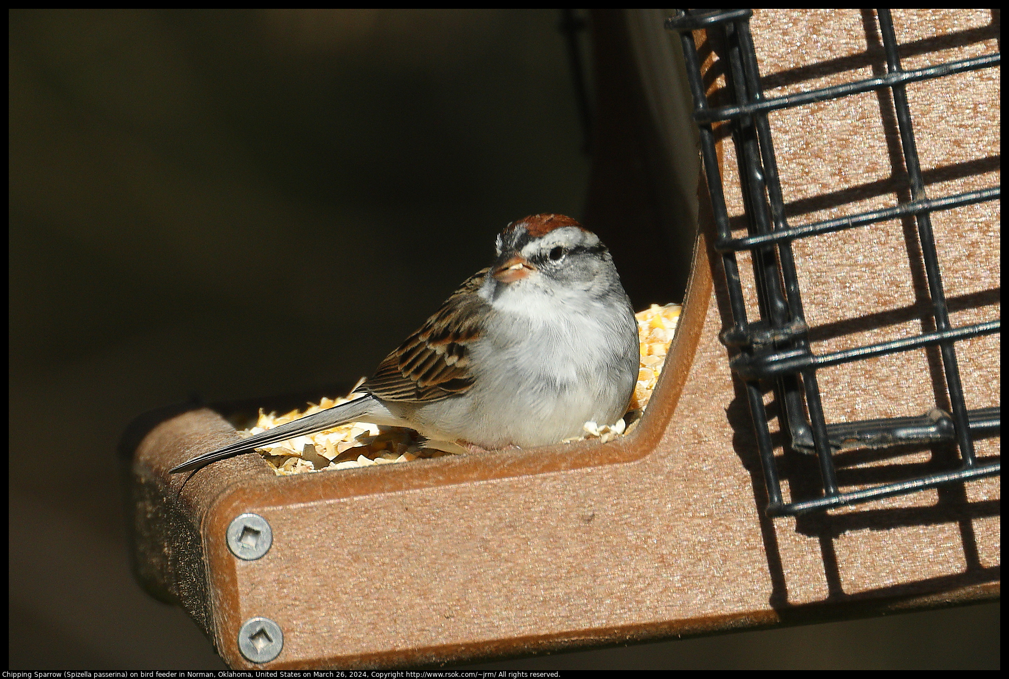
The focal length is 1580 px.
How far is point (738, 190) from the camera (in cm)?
36.9
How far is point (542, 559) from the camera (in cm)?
37.0
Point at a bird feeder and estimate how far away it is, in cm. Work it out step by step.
Pixel: (728, 427)
Edge pixels: (232, 664), (995, 197)
Span in the image = sqrt((995 - 232)^2 + (664 - 197)^2) = 895 px
True span: about 21.0 cm
Distance = focal length * true span / span in the image = 1580 * 21.0 / 895 = 37.1 cm
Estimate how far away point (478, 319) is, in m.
0.45
